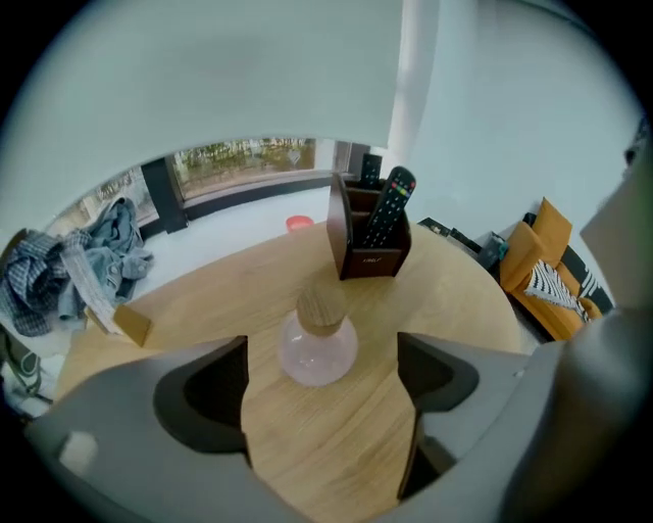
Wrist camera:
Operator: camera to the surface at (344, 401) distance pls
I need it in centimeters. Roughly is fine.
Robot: 12 cm.
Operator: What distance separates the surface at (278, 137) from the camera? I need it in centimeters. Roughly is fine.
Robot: 39 cm.
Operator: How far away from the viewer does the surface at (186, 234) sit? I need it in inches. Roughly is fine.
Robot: 15 in.
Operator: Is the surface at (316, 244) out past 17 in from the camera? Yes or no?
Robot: No.
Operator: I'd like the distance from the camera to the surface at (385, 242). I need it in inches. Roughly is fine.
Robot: 9 in.
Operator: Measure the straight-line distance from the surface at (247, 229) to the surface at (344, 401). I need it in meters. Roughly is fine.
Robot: 0.47 m.
